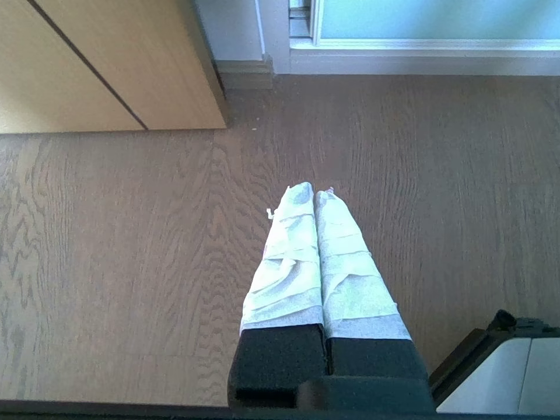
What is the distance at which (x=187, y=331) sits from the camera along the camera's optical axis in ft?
2.167

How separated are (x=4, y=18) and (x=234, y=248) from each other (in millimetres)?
455

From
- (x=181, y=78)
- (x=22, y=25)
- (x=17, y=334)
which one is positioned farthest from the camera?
(x=17, y=334)

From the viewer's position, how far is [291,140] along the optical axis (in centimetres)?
73.9

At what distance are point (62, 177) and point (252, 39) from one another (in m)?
0.446

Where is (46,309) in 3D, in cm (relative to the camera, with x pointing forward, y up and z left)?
(67.5, -18.0, 42.4)

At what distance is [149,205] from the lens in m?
0.714

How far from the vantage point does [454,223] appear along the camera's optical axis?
694 millimetres

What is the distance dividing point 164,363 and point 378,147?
55.4cm

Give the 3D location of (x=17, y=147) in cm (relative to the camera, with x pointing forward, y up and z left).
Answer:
(74.5, 12.4, 52.3)

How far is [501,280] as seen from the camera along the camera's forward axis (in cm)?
66.9

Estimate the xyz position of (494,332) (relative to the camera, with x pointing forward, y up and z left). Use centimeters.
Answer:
(41.9, -13.5, -23.7)

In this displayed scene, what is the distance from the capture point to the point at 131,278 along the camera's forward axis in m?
0.684

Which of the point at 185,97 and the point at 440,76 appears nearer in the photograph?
the point at 185,97

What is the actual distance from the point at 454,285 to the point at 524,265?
13.2cm

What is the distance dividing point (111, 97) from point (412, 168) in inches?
21.33

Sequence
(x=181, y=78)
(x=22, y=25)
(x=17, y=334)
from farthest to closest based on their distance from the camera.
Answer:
(x=17, y=334) → (x=181, y=78) → (x=22, y=25)

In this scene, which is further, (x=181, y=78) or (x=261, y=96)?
(x=261, y=96)

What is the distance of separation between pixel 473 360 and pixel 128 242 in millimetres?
579

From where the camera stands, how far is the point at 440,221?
69.6 centimetres

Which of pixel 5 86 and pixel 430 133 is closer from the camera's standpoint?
pixel 5 86

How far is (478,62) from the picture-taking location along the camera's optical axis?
0.726m

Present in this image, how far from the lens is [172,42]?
1.561ft
